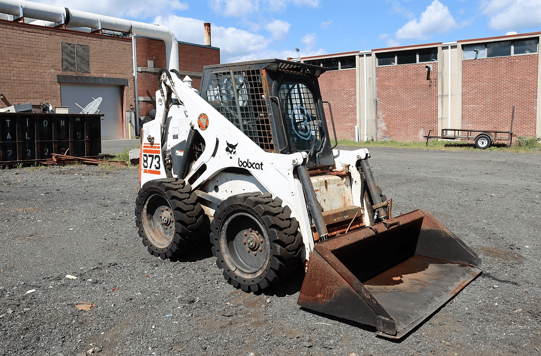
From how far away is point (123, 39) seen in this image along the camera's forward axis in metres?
30.8

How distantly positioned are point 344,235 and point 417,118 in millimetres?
29030

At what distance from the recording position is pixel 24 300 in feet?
14.5

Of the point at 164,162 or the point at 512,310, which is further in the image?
the point at 164,162

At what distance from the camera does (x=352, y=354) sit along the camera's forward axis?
3439mm

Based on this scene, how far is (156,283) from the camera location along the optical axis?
4.91 metres

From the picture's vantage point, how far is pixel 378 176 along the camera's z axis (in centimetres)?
1295

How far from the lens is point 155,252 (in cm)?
572

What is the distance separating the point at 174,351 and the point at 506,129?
97.1ft

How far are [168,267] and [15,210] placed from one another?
14.2ft

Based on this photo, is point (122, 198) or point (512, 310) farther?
point (122, 198)

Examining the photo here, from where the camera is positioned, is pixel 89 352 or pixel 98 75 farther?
pixel 98 75

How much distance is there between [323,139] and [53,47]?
26.6 m

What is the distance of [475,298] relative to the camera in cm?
449

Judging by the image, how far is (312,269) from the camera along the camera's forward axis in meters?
4.02

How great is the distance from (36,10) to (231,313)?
91.6 feet

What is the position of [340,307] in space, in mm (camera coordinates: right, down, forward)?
(577, 1074, 3859)

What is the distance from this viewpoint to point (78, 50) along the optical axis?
2847cm

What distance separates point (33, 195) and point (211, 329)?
23.7 ft

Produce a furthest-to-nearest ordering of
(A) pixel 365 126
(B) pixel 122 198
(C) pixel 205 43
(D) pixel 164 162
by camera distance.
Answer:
1. (C) pixel 205 43
2. (A) pixel 365 126
3. (B) pixel 122 198
4. (D) pixel 164 162

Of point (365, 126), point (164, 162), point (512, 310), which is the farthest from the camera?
point (365, 126)

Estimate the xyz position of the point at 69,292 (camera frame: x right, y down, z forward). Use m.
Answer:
(-2.01, 1.15, 4.66)

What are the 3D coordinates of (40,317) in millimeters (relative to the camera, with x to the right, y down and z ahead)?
(-2010, 1221, 4074)
